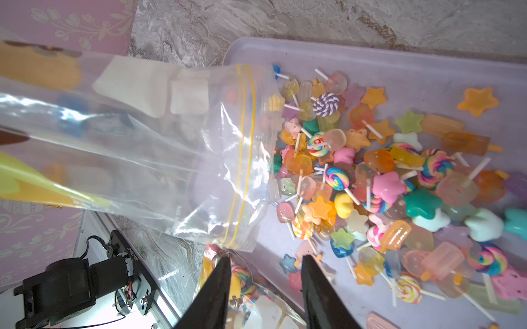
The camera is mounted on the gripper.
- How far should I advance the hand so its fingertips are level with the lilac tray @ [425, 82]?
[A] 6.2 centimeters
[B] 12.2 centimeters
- B
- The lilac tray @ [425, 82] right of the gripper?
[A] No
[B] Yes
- B
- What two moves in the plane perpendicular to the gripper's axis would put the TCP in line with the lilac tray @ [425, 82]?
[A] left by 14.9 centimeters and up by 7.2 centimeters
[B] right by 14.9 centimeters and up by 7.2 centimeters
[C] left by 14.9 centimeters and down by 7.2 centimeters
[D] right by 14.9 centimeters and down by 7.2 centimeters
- B
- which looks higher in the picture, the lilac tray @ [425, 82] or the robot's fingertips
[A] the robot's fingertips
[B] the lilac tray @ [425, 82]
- B
